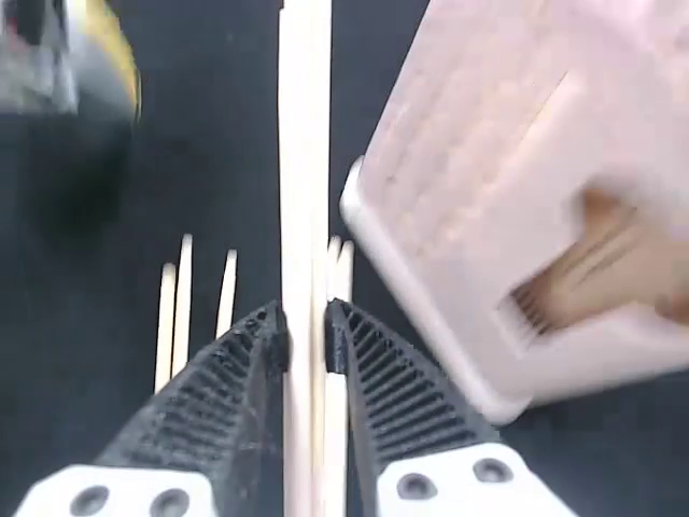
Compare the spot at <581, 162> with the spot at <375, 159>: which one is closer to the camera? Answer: spot at <581, 162>
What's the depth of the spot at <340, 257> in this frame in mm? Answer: 245
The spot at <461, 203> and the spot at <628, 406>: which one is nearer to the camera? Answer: spot at <461, 203>
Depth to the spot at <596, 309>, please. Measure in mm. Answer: 158
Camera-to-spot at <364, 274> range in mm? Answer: 245
